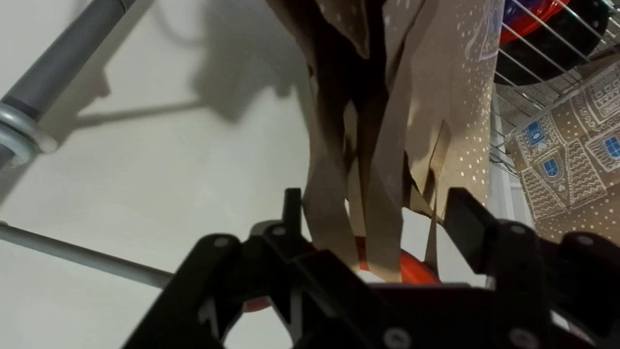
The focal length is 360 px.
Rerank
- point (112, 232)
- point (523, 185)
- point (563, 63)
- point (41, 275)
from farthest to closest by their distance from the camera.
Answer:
point (563, 63) > point (523, 185) > point (112, 232) > point (41, 275)

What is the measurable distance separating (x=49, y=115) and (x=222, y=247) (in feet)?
1.390

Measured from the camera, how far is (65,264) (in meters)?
0.382

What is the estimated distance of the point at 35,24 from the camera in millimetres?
437

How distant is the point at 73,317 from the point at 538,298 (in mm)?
436

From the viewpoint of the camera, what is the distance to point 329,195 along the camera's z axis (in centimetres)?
16.3

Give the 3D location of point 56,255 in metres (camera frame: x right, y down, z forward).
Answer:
(-0.147, 0.046, 0.204)

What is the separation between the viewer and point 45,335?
0.354 m

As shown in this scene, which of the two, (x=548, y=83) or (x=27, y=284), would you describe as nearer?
(x=27, y=284)

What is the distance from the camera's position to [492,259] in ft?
0.326

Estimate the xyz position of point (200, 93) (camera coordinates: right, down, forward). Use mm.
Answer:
(-177, -129, 559)

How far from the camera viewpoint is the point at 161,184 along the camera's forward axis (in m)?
0.474

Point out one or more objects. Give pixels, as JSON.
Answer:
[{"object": "orange-red hook", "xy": [417, 268]}]

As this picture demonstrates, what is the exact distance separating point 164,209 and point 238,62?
30.2 cm

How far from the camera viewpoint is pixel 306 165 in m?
0.653

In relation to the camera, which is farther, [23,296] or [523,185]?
[523,185]

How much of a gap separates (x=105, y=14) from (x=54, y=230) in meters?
0.233

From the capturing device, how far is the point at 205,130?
21.37 inches
